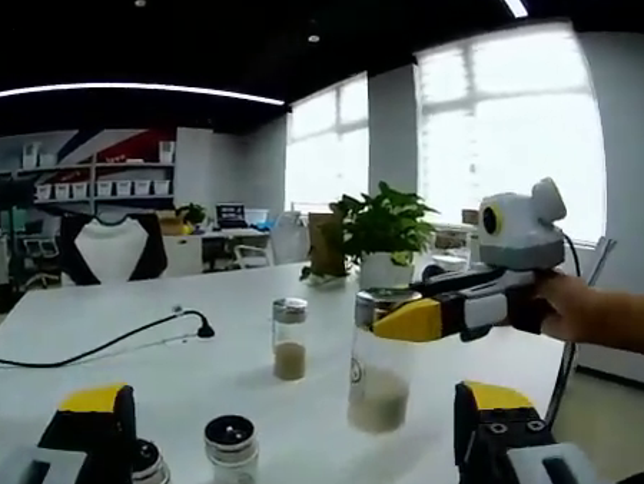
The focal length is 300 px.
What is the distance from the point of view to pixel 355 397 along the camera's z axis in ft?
0.718

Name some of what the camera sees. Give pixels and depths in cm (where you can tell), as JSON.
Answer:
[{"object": "black cable", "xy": [108, 344]}, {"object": "potted plant", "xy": [375, 232], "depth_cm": 99.6}, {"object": "white bench", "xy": [302, 483], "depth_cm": 23.0}, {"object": "seasoning bottle", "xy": [379, 364], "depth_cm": 20.7}, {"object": "taller glass jar", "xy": [289, 338]}]

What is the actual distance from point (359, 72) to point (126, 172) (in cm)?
388.9

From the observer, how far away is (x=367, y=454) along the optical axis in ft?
0.906

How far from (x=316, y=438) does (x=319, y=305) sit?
0.526m

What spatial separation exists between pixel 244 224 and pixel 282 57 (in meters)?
2.130

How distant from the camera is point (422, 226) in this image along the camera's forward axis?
1.004m

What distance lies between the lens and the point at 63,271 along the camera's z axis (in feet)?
2.683

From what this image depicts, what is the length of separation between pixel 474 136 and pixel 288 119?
2.989 m

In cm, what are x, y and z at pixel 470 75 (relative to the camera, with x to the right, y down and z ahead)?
(134.8, -148.9, 214.9)

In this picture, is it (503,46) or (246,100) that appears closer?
(503,46)

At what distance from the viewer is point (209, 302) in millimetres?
800

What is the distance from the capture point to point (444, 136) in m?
2.474

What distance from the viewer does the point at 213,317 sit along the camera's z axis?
0.689m

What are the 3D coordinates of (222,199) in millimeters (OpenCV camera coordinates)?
(-1794, -781, 5214)

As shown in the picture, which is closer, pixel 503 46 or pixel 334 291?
pixel 334 291

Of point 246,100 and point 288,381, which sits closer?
point 288,381

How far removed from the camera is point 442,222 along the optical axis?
2.552m
